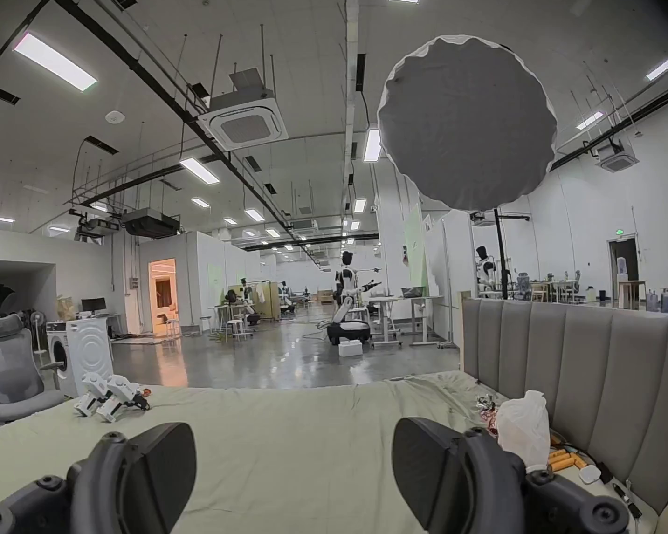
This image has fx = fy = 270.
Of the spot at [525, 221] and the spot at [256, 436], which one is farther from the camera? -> spot at [525, 221]
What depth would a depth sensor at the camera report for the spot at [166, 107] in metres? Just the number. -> 4.33
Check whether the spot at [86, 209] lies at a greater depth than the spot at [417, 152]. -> yes
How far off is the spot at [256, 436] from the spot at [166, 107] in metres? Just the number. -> 6.36
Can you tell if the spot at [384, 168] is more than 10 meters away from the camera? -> no
